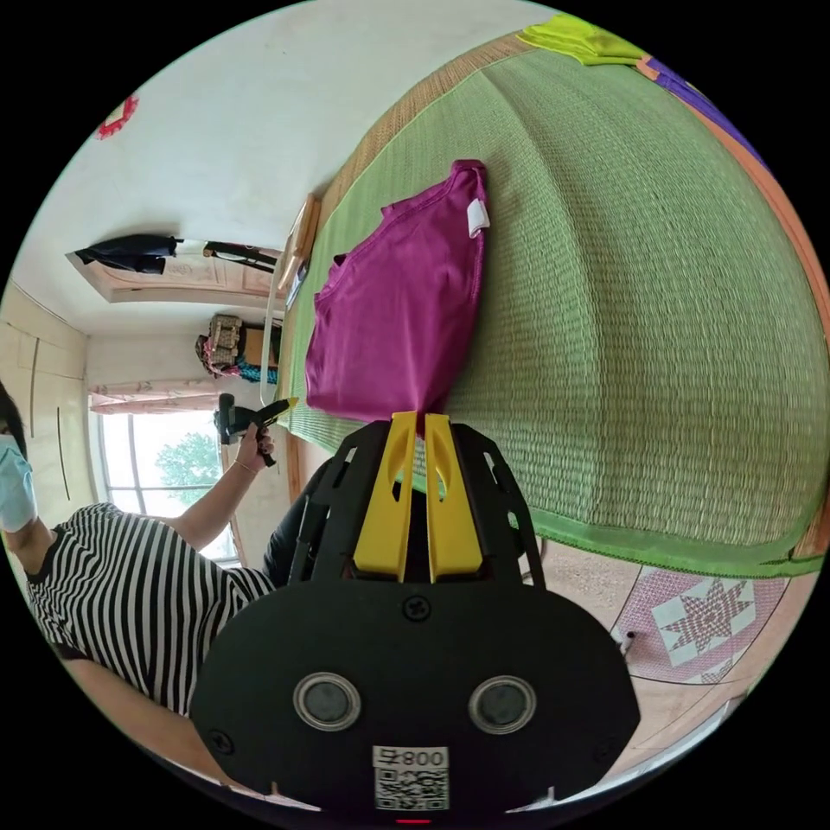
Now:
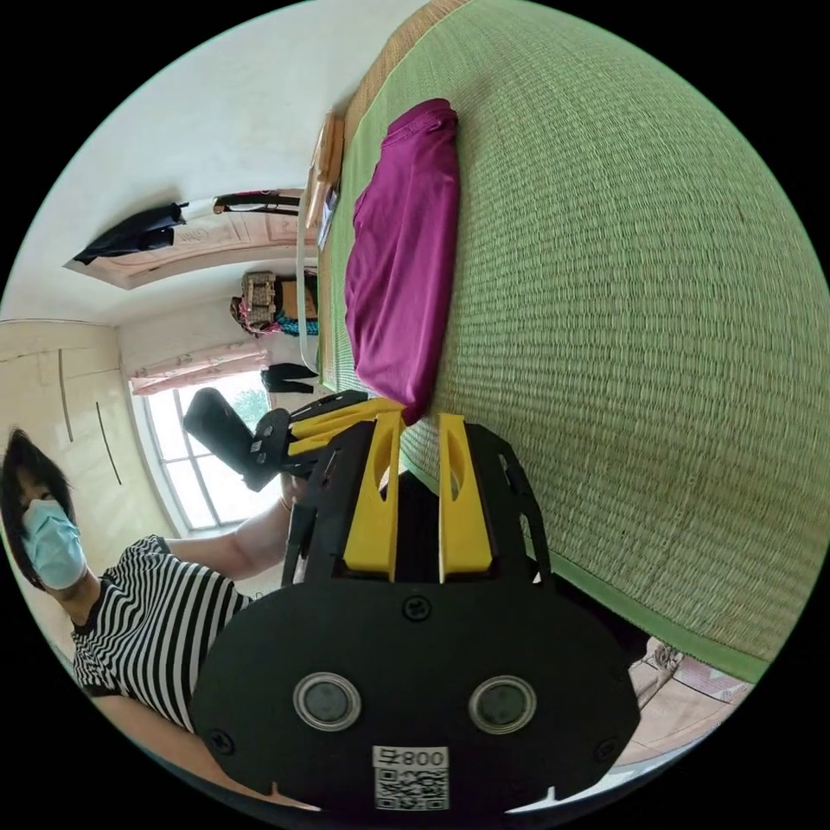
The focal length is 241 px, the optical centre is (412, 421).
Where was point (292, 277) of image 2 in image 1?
[258, 326]
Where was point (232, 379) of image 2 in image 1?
[186, 415]
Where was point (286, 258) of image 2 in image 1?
[255, 308]
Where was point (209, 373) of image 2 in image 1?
[166, 404]
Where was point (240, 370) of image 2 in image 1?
[195, 407]
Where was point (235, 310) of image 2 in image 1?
[200, 348]
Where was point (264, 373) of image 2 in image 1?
[218, 413]
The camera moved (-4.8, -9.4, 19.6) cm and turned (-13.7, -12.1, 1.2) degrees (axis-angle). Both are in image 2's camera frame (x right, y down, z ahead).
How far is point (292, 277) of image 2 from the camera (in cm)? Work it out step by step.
In image 1: (258, 326)
Lens distortion: too large to triangulate
Depth by eye ≈ 217.9 cm
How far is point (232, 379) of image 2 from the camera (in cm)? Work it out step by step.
In image 1: (186, 415)
Lens distortion: too large to triangulate
Depth by eye ≈ 278.0 cm
